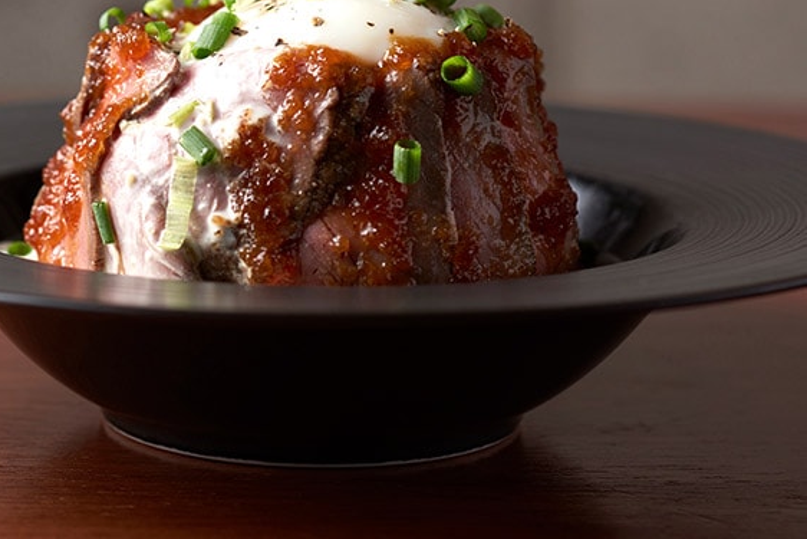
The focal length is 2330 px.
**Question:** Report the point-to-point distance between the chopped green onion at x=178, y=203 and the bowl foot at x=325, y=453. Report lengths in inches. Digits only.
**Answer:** 2.5

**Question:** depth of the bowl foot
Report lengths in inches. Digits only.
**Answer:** 19.7

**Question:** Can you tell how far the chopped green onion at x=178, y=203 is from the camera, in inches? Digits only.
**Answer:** 20.2

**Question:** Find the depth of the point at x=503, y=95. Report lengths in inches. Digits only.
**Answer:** 21.5

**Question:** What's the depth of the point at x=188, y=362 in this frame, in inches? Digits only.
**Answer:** 18.8

